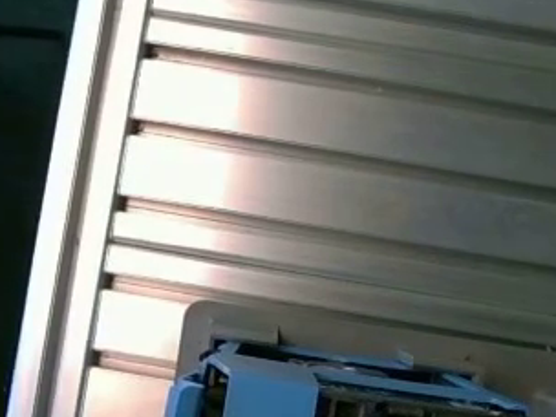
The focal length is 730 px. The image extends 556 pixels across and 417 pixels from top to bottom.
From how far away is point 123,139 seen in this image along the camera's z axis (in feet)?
1.212

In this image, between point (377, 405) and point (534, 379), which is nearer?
point (377, 405)

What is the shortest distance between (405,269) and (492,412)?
14.6 centimetres

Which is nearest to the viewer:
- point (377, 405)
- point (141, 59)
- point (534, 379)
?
point (377, 405)

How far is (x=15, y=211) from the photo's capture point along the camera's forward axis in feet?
3.703

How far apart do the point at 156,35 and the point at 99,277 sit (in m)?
0.126

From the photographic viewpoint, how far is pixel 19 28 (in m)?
1.147

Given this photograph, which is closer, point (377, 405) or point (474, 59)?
point (377, 405)

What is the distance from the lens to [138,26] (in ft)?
1.227

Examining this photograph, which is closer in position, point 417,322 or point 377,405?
point 377,405

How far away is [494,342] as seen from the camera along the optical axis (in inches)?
13.98

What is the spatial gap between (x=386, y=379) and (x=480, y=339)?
11.4cm

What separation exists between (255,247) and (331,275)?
41 millimetres

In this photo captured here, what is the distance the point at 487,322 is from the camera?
0.359 metres

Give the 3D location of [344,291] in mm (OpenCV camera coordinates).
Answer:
(33, 42, 361)

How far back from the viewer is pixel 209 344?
34.8 cm

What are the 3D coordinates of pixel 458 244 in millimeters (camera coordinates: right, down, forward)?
(90, 18, 363)

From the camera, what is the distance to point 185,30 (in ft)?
1.229

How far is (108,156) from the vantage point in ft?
1.206

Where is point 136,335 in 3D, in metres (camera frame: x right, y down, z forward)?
(-0.071, 0.064, 0.359)

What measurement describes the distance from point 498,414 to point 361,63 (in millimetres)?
209

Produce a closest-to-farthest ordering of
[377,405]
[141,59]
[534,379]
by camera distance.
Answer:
1. [377,405]
2. [534,379]
3. [141,59]
